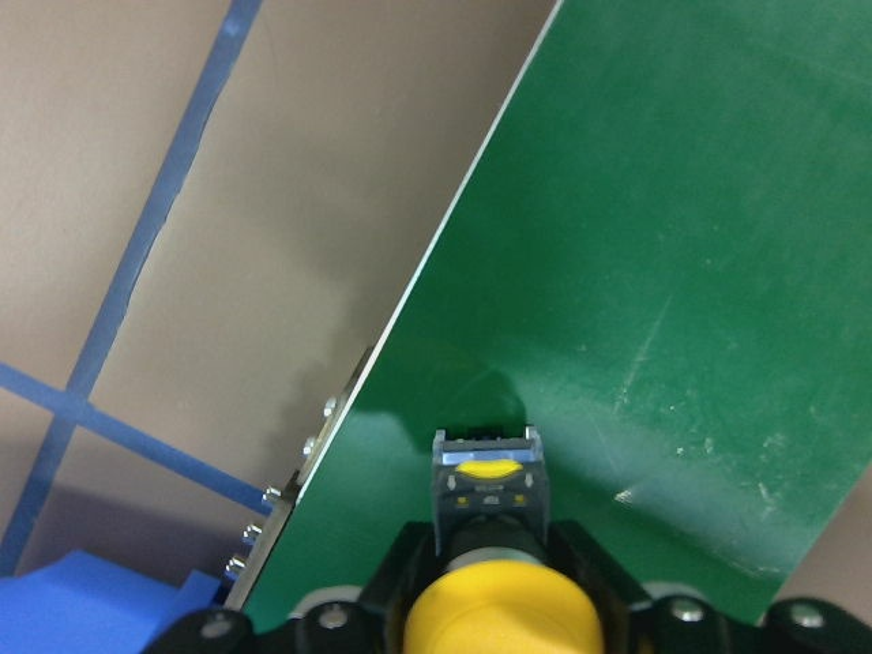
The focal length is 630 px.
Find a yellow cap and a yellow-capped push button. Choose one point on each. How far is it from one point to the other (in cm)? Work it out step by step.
Yellow cap: at (507, 606), depth ≈ 11.5 cm
Yellow-capped push button: at (497, 469), depth ≈ 15.4 cm
Gap in the image plane ≈ 1.6 cm
Depth gap = 15.4 − 11.5 = 3.9 cm
Straight-line distance = √(gap in the image plane² + depth gap²) = √(1.6² + 3.9²) = 4.2 cm
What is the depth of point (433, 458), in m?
0.165
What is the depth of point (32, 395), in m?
0.260
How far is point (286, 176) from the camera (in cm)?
24.4
